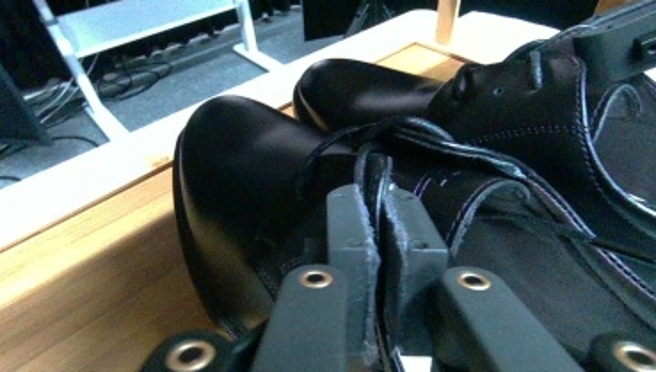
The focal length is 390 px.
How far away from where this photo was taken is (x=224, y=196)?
0.183 m

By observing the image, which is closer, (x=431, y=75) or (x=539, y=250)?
(x=539, y=250)

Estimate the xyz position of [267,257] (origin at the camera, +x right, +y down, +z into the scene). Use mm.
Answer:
(-22, 26, 140)

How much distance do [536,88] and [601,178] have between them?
0.048 metres

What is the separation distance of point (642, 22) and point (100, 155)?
0.338 metres

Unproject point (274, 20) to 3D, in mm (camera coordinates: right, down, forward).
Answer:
(-330, -1026, 2414)

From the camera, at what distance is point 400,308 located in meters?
0.077

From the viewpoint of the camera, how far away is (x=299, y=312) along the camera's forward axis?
0.202 ft

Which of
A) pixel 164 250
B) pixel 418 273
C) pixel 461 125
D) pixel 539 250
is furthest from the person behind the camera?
pixel 164 250

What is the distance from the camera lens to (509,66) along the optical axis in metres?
0.162

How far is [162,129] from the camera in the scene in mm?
325

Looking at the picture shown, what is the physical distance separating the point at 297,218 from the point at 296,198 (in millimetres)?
13

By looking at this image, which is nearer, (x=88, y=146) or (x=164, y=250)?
(x=164, y=250)

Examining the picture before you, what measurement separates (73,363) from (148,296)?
4.4 cm

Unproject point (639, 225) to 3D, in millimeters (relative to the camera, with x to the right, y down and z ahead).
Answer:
(96, 12, 116)

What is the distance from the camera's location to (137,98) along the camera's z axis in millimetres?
1879

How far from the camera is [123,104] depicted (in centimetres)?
185.1

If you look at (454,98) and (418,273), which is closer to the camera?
(418,273)

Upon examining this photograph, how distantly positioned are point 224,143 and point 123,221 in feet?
0.336

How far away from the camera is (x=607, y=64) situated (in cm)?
15.8

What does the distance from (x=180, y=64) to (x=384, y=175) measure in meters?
2.243

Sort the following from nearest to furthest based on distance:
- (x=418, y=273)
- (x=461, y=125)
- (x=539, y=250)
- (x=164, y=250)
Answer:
(x=418, y=273)
(x=539, y=250)
(x=461, y=125)
(x=164, y=250)

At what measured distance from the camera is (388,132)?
0.140 meters
